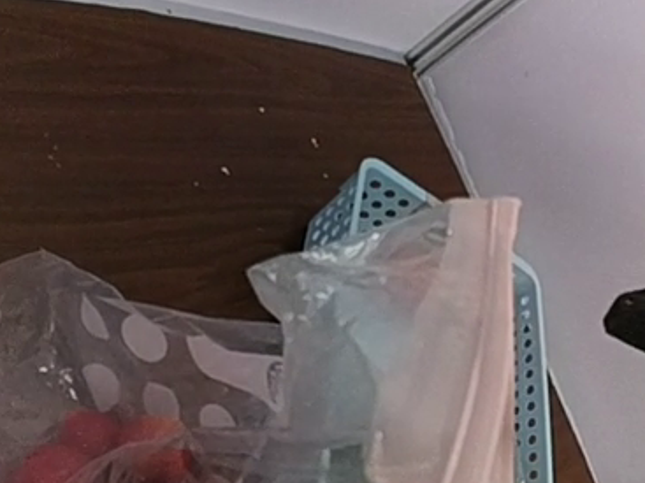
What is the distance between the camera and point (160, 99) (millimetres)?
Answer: From where the picture was taken, point (160, 99) is about 449 mm away.
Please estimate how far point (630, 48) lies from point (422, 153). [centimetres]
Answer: The straight-line distance between point (630, 48) and point (422, 153) is 26.6 cm.
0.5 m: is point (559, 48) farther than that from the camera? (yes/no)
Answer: yes
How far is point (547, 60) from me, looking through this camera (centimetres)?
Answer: Point (547, 60) is at a depth of 64.4 cm.
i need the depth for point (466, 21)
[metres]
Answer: Along the camera's viewing axis, point (466, 21) is 0.694 m out.
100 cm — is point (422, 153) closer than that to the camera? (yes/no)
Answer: yes
